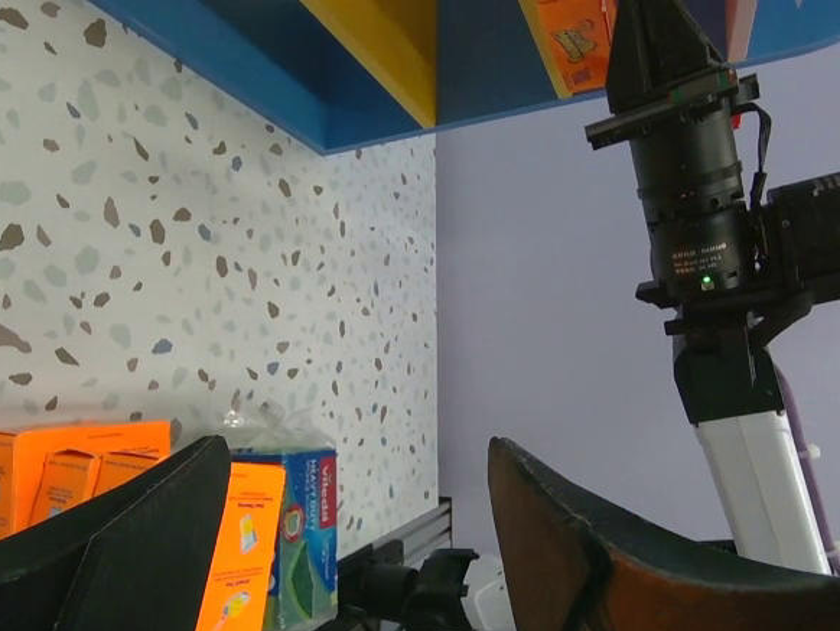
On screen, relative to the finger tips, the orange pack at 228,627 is lower.
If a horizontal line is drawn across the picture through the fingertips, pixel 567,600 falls below it.
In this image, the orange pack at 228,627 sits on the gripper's left.
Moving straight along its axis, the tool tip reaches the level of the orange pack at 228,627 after 1.3 cm.
